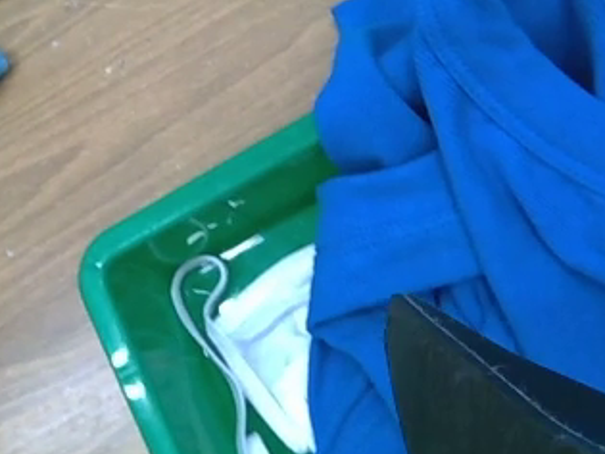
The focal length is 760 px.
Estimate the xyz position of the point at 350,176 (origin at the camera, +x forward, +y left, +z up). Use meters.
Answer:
(0.260, -0.015, 0.017)

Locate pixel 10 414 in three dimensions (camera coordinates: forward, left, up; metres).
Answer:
(0.335, 0.135, -0.087)

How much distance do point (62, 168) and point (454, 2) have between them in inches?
7.91

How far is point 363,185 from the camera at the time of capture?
257 mm

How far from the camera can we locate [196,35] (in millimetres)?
339

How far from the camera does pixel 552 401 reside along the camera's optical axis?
9.6 cm

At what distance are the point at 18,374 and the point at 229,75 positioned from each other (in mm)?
168

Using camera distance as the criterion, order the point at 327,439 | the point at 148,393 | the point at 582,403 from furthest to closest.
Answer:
the point at 327,439
the point at 148,393
the point at 582,403

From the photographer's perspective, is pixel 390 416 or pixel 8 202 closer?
pixel 390 416

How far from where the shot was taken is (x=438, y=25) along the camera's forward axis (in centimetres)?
22.9

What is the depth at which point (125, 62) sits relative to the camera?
0.344 metres

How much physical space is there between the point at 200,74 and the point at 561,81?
0.162m

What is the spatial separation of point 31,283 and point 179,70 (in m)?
0.121

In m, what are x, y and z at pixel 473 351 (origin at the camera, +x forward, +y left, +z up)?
(0.116, -0.025, -0.018)

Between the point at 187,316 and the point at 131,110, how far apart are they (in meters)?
0.100

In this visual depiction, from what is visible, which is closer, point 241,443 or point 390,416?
point 390,416

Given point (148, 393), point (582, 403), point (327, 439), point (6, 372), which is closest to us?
point (582, 403)

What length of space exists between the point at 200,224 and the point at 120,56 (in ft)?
0.369

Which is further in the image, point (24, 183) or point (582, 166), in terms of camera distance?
point (24, 183)

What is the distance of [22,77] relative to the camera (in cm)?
35.4

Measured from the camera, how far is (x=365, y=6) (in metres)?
0.310

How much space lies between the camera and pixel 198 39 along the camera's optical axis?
1.112 ft

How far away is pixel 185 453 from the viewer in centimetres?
25.9
